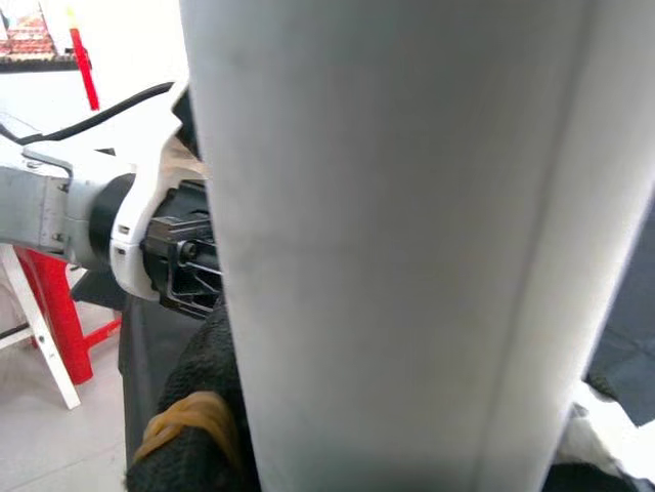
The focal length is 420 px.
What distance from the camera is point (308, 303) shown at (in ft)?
0.17

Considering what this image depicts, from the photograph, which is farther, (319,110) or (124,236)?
(124,236)

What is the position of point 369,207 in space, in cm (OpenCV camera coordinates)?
(0.5, -0.4, 4.5)

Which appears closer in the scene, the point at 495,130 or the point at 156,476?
the point at 495,130

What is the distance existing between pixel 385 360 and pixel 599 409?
0.137ft

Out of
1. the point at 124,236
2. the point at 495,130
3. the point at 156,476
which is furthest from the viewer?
the point at 124,236

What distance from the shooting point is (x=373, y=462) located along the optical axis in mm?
62

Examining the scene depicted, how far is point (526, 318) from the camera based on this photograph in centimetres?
4.9

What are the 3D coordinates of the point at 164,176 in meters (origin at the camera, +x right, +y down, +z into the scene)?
(-0.067, -0.026, 0.170)

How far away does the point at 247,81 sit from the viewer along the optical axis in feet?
0.15

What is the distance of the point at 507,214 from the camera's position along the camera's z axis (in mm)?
44

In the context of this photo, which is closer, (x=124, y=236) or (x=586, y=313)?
(x=586, y=313)

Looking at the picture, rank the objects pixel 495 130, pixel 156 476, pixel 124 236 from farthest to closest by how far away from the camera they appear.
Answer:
1. pixel 124 236
2. pixel 156 476
3. pixel 495 130

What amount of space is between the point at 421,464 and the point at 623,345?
0.27 m

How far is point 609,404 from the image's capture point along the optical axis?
68 mm

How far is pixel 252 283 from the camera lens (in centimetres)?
5.6

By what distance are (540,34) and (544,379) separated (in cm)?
4.3

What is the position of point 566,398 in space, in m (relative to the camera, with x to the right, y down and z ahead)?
(0.036, 0.024, 0.062)

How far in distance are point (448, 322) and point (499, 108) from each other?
2.5 centimetres

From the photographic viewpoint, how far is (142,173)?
17.2cm

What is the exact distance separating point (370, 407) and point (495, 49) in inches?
1.82

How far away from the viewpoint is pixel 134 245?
17.0 cm

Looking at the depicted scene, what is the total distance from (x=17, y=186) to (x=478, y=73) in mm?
222
